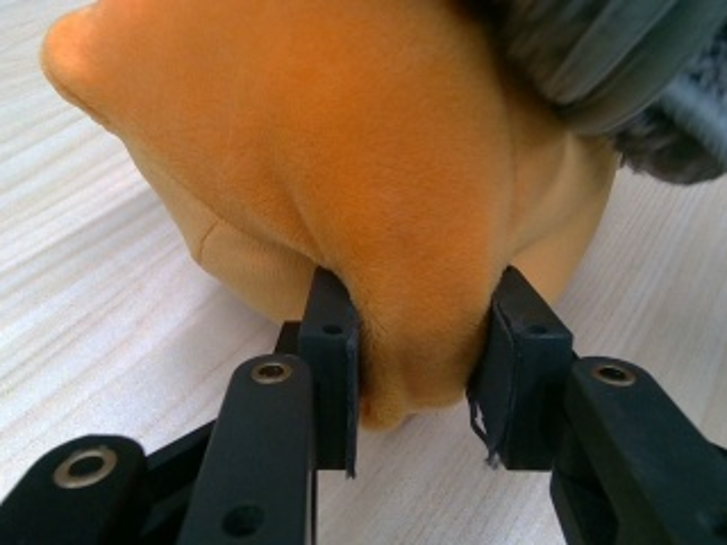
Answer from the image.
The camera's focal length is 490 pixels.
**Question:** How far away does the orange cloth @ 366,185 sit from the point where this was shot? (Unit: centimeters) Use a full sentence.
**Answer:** The depth of the orange cloth @ 366,185 is 8.2 centimetres.

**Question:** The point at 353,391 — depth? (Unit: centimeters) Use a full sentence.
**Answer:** The distance from the camera to the point at 353,391 is 7.7 centimetres.

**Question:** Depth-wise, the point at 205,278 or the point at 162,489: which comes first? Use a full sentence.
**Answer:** The point at 205,278 and the point at 162,489 differ in depth, and the closer of them is the point at 162,489.

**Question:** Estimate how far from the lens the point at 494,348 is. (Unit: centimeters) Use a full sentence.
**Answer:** The point at 494,348 has a depth from the camera of 8.3 centimetres.

